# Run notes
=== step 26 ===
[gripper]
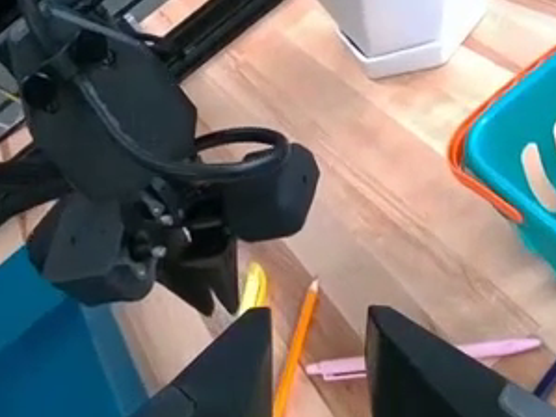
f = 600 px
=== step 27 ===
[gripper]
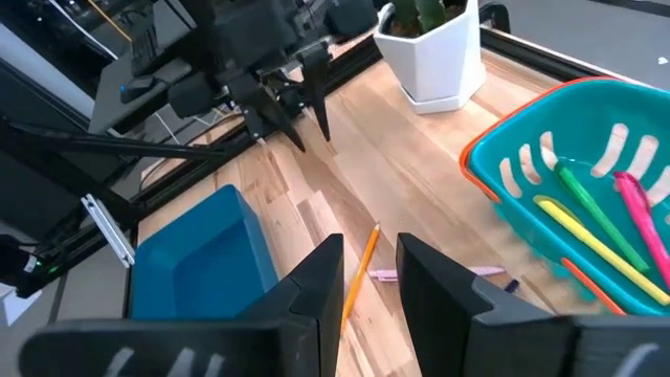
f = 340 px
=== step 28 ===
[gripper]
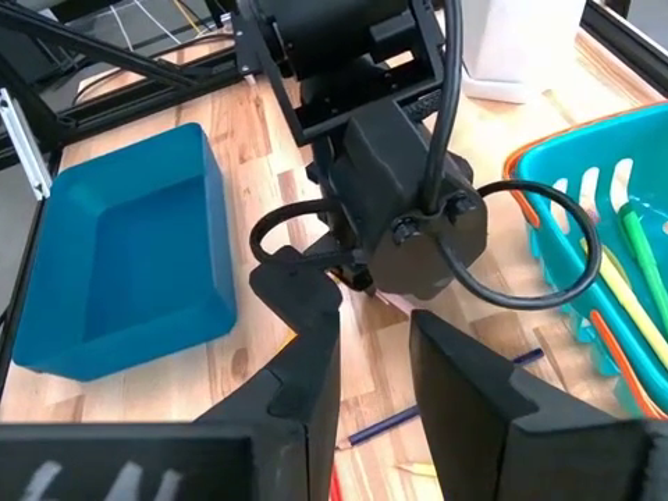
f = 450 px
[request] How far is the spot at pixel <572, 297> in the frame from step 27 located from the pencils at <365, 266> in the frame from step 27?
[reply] 21.4 cm
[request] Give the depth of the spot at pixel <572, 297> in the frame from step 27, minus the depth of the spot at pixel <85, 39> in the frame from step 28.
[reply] -28.2 cm
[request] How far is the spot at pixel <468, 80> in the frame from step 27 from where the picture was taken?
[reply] 49.3 cm
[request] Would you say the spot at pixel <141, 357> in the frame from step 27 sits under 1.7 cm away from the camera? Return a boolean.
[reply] False
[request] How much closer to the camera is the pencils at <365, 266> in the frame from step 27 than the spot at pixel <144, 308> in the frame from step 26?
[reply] 8.9 cm
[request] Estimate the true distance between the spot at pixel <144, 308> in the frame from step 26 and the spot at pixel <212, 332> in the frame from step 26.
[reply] 8.0 cm
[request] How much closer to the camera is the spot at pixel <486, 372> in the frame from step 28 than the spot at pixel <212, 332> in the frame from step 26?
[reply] 39.0 cm
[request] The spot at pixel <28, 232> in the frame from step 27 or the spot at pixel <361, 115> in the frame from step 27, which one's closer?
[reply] The spot at pixel <361, 115> in the frame from step 27
